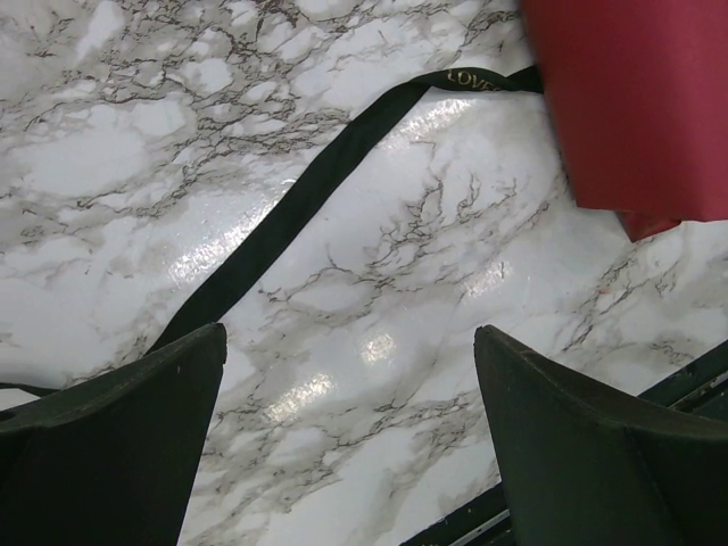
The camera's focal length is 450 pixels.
Looking at this photo, is the cone near x=636, y=102 or the ribbon near x=296, y=206 farther from where the picture was taken?

the ribbon

In the actual world, the ribbon near x=296, y=206 is how far from the cone near x=636, y=102?

21.3cm

Guess how far pixel x=157, y=462 is from the lens.

10.2cm

Pixel x=55, y=484 is less than 5cm from camera, true?

nope

Tell me the distance from the viewpoint to pixel x=476, y=303.

32.7cm

What's the depth of pixel x=222, y=155 in this frame?

29.5cm

Which lies at the greater depth: pixel x=535, y=255 or pixel x=24, y=494?

pixel x=535, y=255

